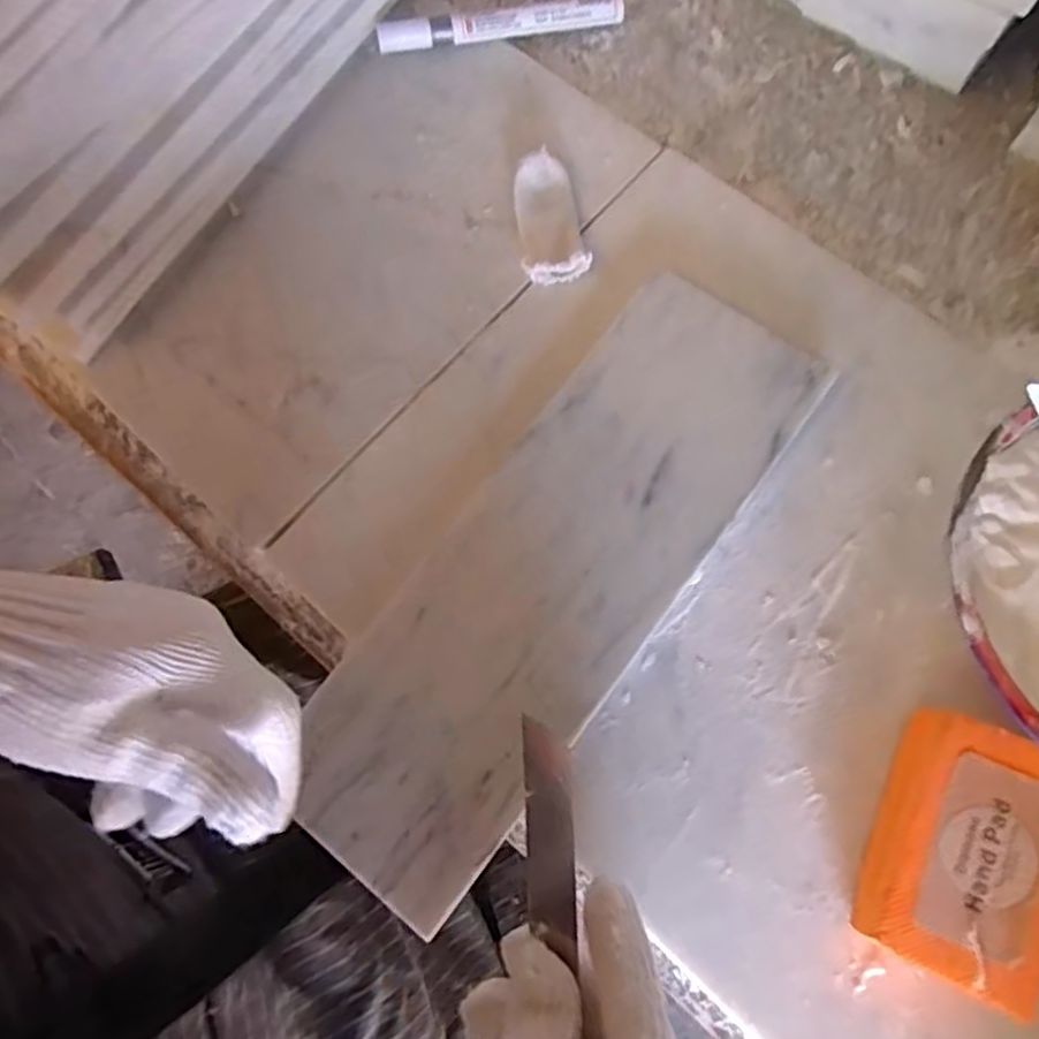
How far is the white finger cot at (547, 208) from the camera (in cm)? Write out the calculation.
Edges: (525, 155), (564, 283)
Real span: about 6.9 cm
Apparent span = sqrt((564 - 525)^2 + (283 - 155)^2) = 134 px
Focal length: about 740 px
Distance = focal length * real span / apparent span = 740 * 6.9 / 134 = 38.1 cm
